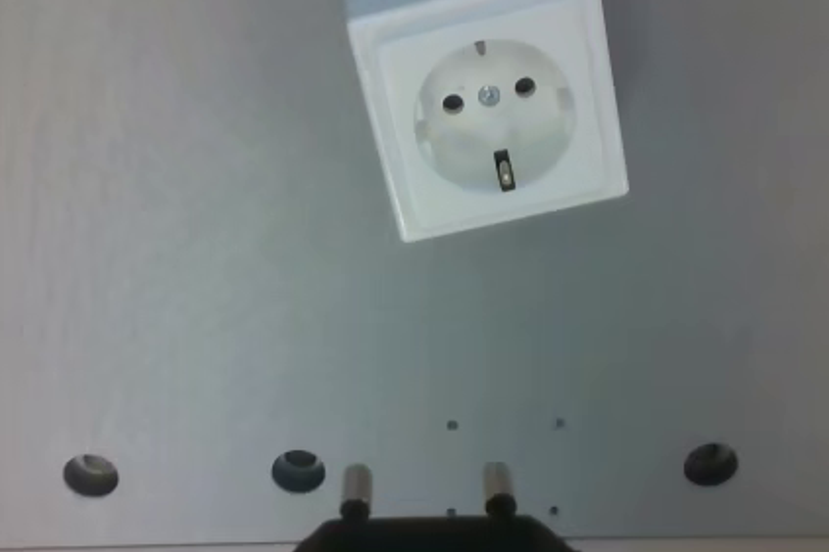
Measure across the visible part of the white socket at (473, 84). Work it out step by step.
True span ≈ 6.0 cm
Opposite edges: (369, 107), (609, 55)
Span in the image = √((609 − 369)² + (107 − 55)²) = 246 px
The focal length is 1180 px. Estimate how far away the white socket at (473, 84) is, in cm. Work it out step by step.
Distance = focal length × true span ÷ span in the image = 1180 × 6.0 ÷ 246 = 28.8 cm
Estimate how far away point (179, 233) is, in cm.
36.3
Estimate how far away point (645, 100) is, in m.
0.345
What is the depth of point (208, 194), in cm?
35.7
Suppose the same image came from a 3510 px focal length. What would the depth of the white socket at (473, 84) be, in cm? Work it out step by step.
Distance = focal length × true span ÷ span in the image = 3510 × 6.0 ÷ 246 = 85.6 cm
